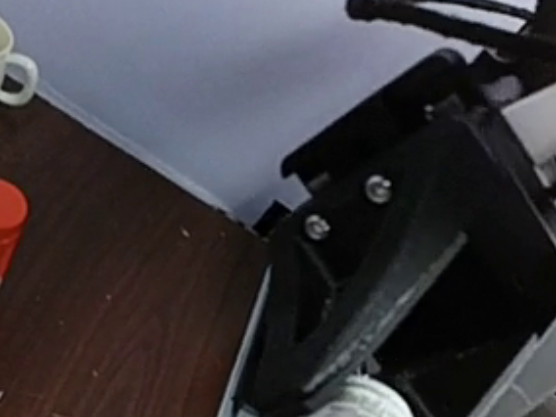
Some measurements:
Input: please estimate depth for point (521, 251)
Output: I'd estimate 6.1 in.
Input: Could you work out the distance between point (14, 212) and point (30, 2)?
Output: About 15.6 in, straight-line.
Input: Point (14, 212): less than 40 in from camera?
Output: Yes.
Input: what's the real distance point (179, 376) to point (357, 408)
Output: Best guess: 20.7 in.
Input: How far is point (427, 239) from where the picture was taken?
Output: It's 5.3 in away.
